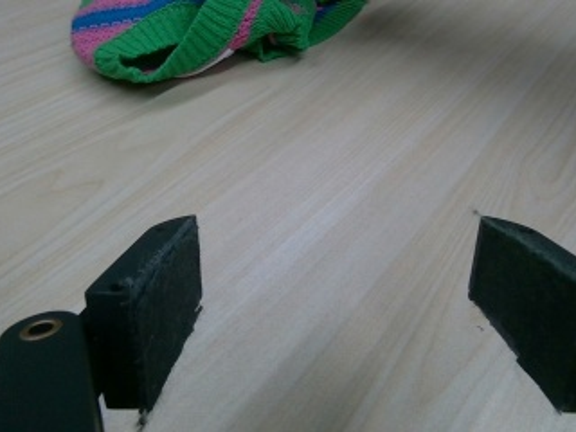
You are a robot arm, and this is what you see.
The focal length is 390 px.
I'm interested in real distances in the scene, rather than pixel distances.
**Please give distance of the point at (429, 215) from the point at (99, 267).**
14.6 centimetres

**At which pixel can you see the knit, and how far away, in centimetres?**
(189, 31), 21.6 centimetres

